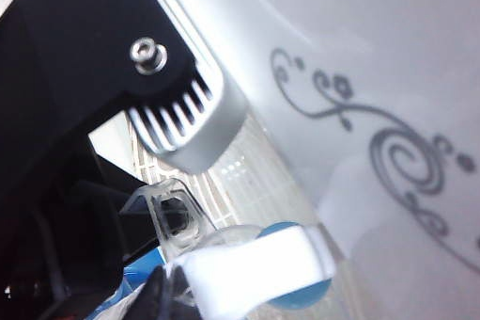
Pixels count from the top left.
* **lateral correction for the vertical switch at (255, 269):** Right
